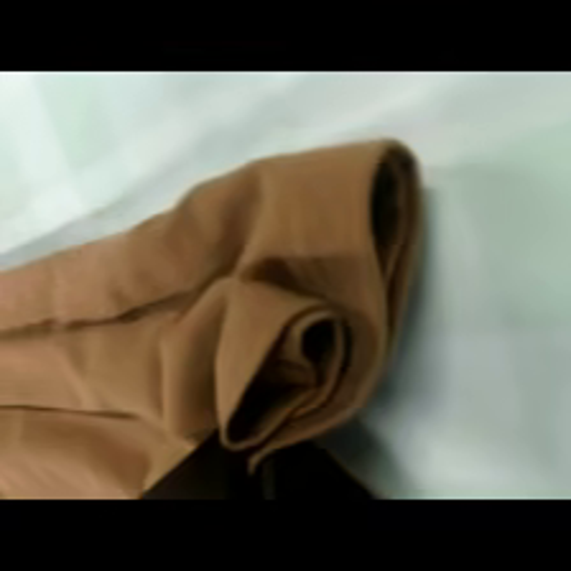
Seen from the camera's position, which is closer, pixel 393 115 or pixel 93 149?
pixel 393 115

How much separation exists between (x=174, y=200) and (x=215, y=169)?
0.023m

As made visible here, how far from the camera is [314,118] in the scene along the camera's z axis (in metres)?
0.146

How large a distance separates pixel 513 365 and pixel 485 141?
5.0 cm

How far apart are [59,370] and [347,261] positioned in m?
0.140

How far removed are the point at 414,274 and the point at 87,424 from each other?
0.490 ft

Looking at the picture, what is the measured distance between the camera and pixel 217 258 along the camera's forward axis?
0.587 ft

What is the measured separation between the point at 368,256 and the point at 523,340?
0.041 metres

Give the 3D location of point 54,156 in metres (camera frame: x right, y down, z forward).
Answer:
(-0.080, -0.066, 0.241)

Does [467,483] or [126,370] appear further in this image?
[126,370]

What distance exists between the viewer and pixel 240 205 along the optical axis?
0.558 ft

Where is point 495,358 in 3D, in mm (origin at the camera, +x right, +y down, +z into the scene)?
(57, 9, 136)

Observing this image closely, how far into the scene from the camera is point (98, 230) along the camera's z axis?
234mm

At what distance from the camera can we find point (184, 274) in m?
0.188

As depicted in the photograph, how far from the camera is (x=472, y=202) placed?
5.01 inches

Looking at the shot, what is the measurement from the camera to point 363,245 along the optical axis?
0.146 m

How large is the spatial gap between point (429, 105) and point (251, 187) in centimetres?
5.6

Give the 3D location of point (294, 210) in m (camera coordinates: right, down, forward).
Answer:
(0.012, -0.028, 0.155)

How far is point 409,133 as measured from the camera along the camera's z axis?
0.132 metres

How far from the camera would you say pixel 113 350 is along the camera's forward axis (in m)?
0.216
